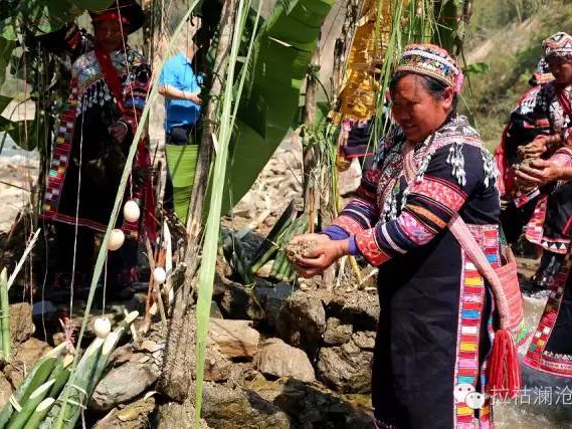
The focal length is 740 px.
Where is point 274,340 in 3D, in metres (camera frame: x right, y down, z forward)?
(-0.06, 0.70, 4.11)

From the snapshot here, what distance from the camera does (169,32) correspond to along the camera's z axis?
10.7 ft

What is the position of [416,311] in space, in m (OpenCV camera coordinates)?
(0.44, 0.33, 2.51)

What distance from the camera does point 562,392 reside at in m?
4.14

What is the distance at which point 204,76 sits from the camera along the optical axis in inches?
129

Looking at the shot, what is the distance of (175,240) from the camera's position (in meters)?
3.52

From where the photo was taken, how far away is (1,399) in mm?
3143

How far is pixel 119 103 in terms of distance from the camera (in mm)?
3884

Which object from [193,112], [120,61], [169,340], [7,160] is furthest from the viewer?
[7,160]

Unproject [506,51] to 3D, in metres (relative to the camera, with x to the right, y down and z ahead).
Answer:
(6.89, -5.10, 23.16)

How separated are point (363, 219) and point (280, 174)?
7108 mm

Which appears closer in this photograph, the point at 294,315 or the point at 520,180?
the point at 520,180

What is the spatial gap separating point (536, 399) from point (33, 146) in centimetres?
307

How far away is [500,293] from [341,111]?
218 centimetres

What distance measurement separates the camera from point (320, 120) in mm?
4484

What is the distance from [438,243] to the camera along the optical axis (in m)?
2.47

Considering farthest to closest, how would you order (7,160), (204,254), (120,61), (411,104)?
(7,160) > (120,61) > (411,104) > (204,254)

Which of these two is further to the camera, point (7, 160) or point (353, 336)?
point (7, 160)

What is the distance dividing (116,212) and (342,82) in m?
3.07

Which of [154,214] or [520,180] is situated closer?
[520,180]

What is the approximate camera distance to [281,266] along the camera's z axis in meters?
4.77

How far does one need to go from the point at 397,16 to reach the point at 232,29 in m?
0.61

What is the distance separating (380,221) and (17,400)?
1355mm
